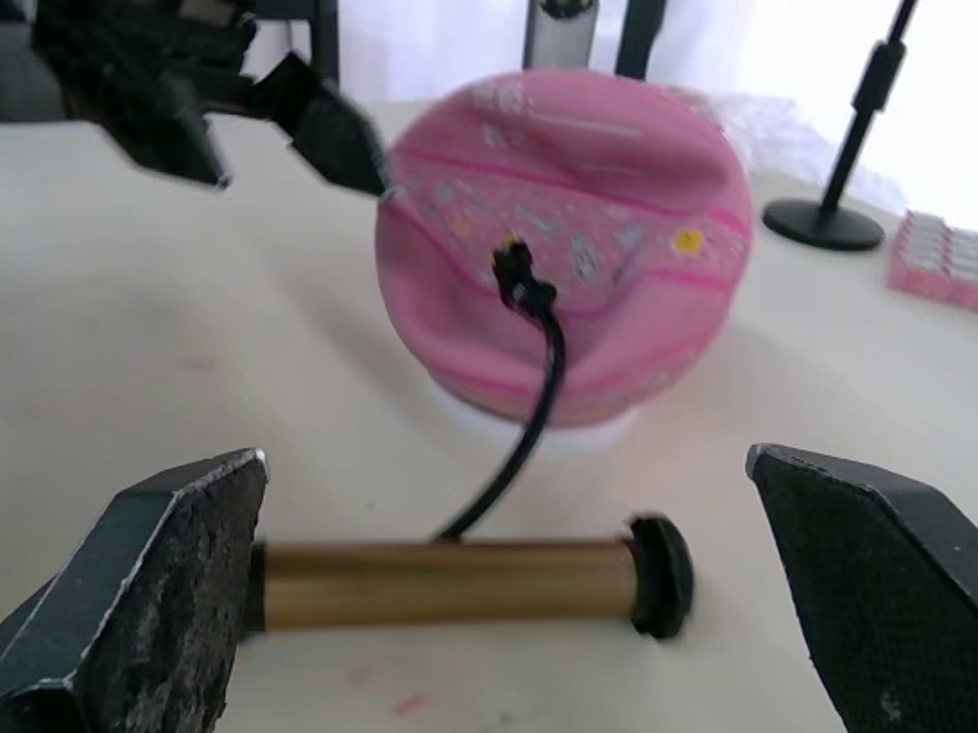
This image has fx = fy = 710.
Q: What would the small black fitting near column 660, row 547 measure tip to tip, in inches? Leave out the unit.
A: 1.7
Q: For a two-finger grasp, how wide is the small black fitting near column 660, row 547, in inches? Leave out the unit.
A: 0.7
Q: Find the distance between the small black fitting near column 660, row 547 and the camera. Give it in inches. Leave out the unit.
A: 10.1
